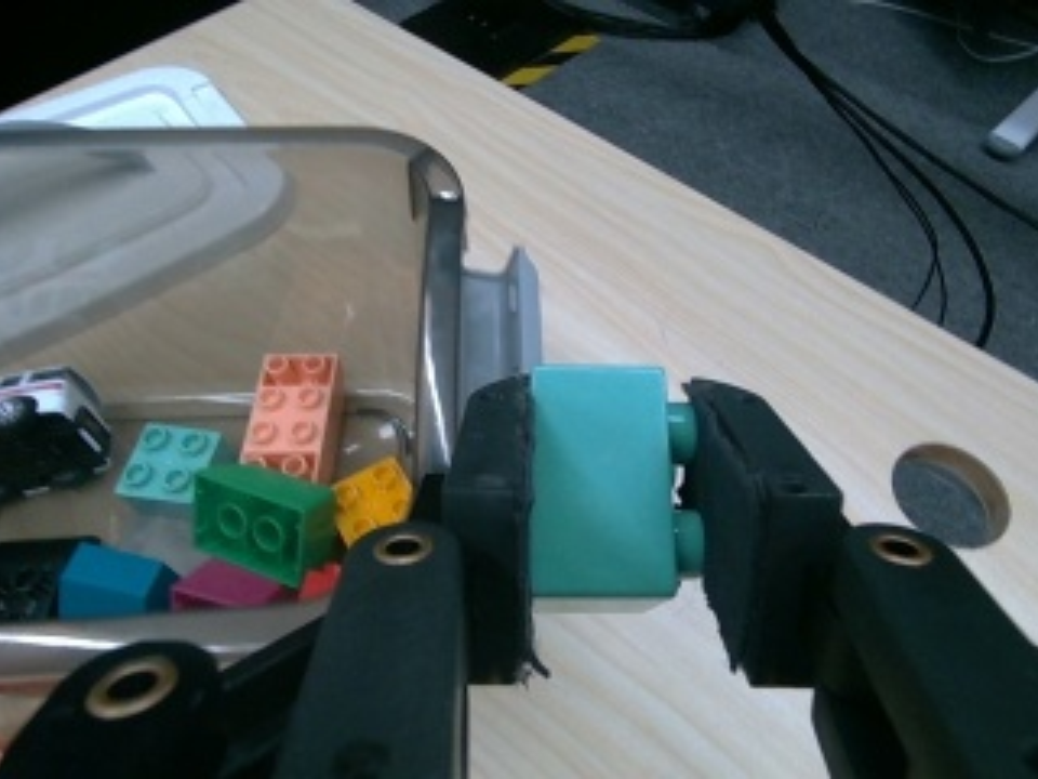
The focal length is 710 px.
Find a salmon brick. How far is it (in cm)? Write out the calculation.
Position in the image: (293, 417)
Edges: (255, 402), (341, 422)
Apparent size = √((341 - 255)² + (422 - 402)²) = 88 px
True size ≈ 3.5 cm
Depth = focal length × true size / apparent size = 710 × 3.5 / 88 = 28.2 cm
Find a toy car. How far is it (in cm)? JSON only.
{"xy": [1, 430], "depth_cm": 25.9}
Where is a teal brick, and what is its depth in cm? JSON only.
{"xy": [601, 478], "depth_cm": 9.5}
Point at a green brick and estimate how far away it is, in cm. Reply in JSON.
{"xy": [261, 524], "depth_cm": 25.0}
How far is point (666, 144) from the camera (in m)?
1.404
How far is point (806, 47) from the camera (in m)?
1.598
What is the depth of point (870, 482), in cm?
30.7
